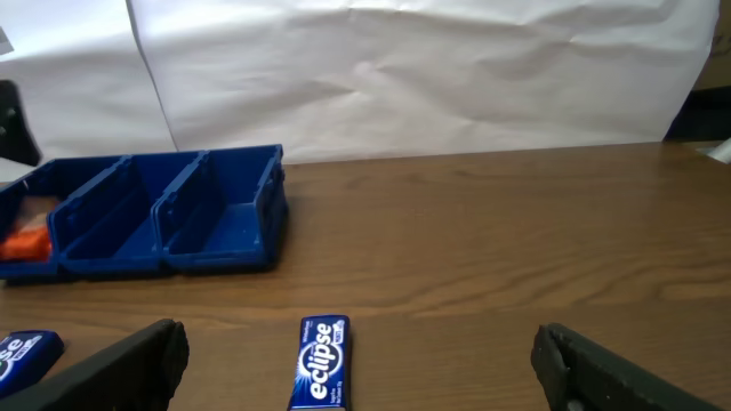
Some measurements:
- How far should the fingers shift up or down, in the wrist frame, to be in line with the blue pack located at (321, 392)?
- Down by 14.4 cm.
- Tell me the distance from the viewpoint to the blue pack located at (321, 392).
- 24.1 cm.
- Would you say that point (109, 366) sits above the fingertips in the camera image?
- No.
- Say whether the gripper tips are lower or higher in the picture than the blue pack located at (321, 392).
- Higher.
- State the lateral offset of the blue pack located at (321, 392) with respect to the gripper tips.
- Left by 2.9 cm.
